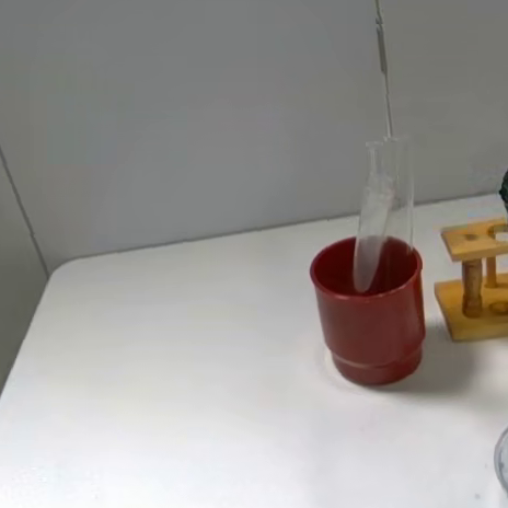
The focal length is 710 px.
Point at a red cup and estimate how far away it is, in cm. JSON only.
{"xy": [374, 321], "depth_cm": 50.2}
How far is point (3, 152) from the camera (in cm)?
76.7
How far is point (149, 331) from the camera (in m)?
0.661
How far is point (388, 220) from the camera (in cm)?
52.2
